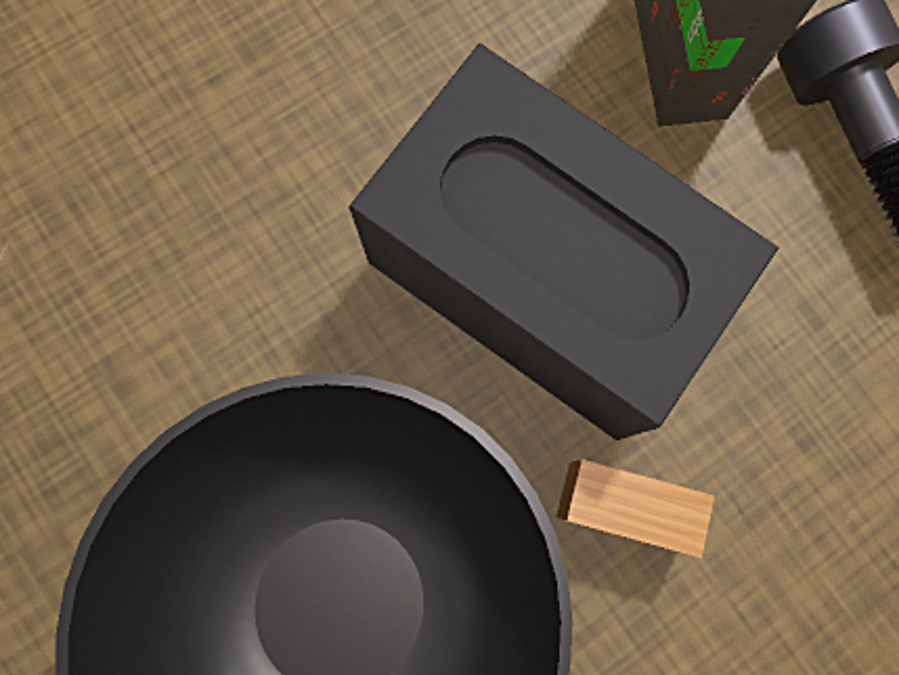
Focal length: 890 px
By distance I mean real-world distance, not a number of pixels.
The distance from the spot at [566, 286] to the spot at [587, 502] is 6.5 centimetres.
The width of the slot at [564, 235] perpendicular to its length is 3.0 centimetres.
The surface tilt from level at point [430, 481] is 46 deg.
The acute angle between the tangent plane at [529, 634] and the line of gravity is 27 deg.
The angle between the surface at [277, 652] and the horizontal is 0 deg.
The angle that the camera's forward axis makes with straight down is 10 deg.
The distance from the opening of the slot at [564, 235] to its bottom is 0.5 centimetres.
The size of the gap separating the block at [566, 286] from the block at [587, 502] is 1.1 centimetres.
